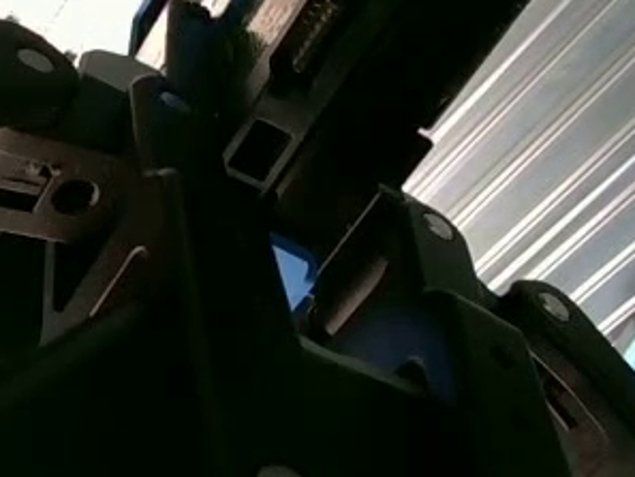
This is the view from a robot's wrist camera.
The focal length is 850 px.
<question>the depth at the spot at pixel <189, 135>?</question>
<answer>About 11.2 cm.</answer>
<question>The spot at pixel <422, 16> and the spot at pixel <180, 324>: which one is nearer to the camera?</question>
<answer>The spot at pixel <180, 324>.</answer>
<question>depth of the spot at pixel <364, 204></question>
<answer>About 13.5 cm.</answer>
